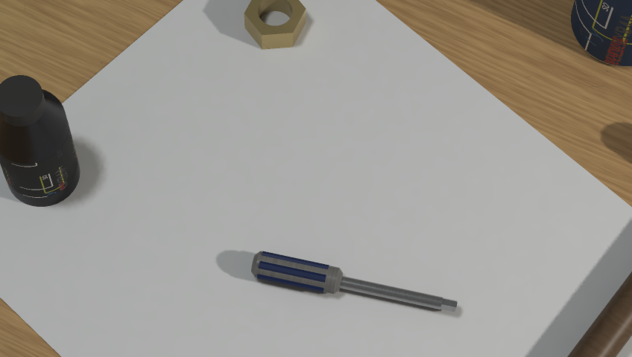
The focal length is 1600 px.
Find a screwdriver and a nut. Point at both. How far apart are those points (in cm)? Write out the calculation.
Screwdriver: pixel (335, 280), depth ~ 105.2 cm
Nut: pixel (277, 33), depth ~ 113.1 cm
Difference in the image plane ~ 17.6 cm
Depth difference = 113.1 - 105.2 = 7.9 cm
Total distance = sqrt(difference in the image plane**2 + depth difference**2) = sqrt(17.6**2 + 7.9**2) = 19.3 cm
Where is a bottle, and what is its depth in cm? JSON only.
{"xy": [36, 143], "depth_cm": 101.8}
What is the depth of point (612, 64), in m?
1.143
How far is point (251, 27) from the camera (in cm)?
114.1
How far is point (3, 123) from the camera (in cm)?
101.3
